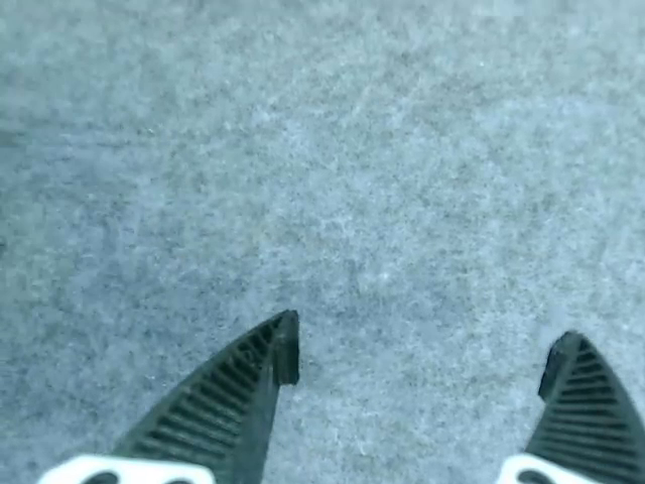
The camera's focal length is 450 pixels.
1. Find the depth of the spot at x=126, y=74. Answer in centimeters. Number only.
17.2
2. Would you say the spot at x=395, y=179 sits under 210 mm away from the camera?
Yes
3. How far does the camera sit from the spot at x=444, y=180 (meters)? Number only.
0.160
